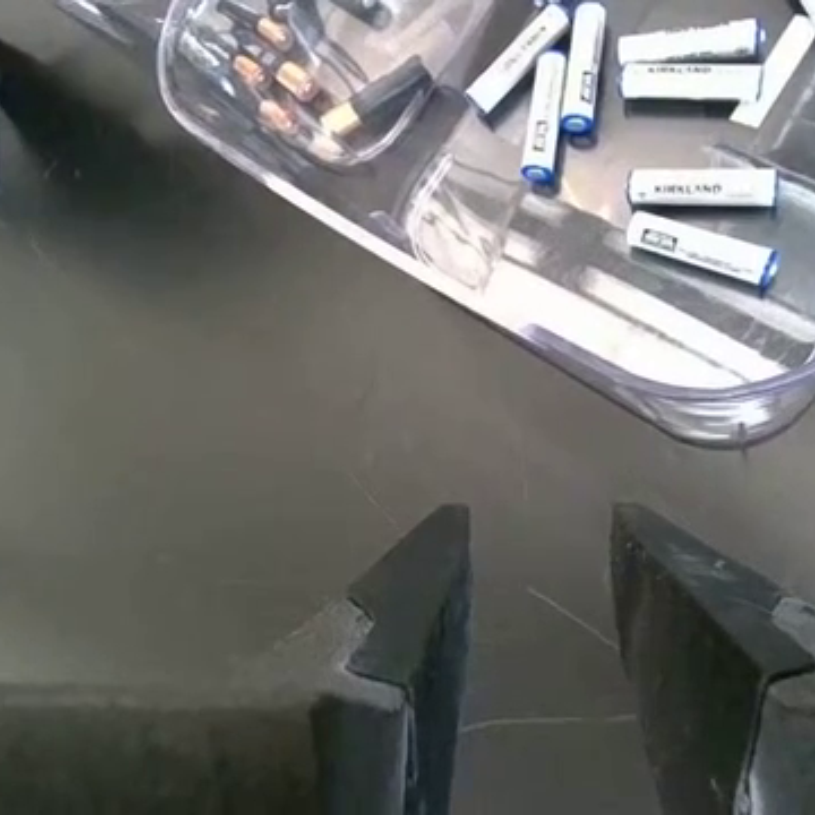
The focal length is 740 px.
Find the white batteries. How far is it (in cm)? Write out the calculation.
Location: (700, 186)
Opposite edges: (628, 189), (775, 189)
Apparent size = 775 - 628 = 147 px
Physical size ≈ 4.2 cm
Distance from the camera = focal length · physical size / apparent size = 740 · 4.2 / 147 = 21.1 cm
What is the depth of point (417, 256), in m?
0.26
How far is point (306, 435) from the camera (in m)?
0.26
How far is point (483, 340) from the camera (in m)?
0.25
